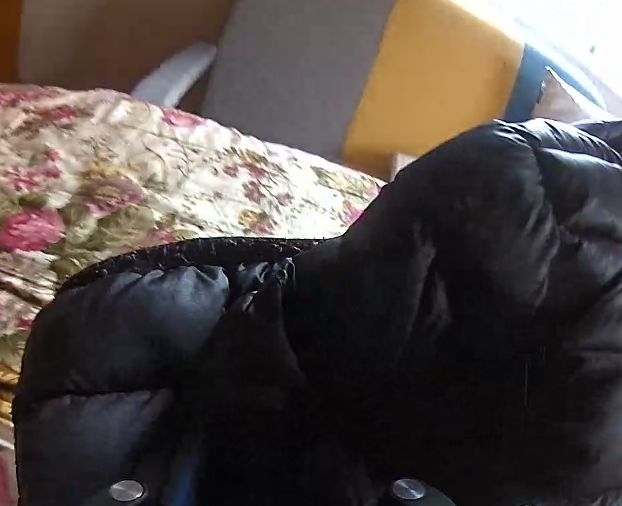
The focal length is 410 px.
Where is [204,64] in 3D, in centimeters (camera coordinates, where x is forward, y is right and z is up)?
(84.8, -22.6, 43.0)

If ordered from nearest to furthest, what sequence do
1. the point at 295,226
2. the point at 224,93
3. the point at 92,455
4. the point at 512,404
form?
the point at 92,455
the point at 512,404
the point at 295,226
the point at 224,93

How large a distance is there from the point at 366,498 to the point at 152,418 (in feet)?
0.212

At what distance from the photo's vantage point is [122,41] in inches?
42.41

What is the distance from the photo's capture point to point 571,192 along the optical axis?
4.83 inches

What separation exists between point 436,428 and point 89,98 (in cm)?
51.9

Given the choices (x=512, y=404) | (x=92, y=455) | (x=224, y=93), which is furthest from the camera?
(x=224, y=93)

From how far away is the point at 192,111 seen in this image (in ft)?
3.304

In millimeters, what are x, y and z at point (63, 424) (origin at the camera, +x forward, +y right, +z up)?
(97, -71, -48)

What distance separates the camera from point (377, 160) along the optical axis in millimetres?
1077

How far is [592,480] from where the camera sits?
0.325 feet

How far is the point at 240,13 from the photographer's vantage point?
0.892 meters

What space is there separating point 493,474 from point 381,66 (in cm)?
102.2

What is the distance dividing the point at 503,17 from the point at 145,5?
1.042 meters

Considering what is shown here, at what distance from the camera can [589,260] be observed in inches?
4.67

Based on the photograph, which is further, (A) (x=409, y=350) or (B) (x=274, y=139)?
(B) (x=274, y=139)

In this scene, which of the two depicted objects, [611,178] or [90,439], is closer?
[90,439]

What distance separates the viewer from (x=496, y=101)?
1.014 m

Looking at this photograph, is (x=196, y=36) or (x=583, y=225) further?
(x=196, y=36)

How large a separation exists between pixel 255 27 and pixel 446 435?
1018mm

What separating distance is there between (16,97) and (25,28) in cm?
97.3

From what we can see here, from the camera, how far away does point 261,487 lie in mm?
95

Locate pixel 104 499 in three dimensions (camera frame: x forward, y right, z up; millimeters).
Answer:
(66, -42, -49)
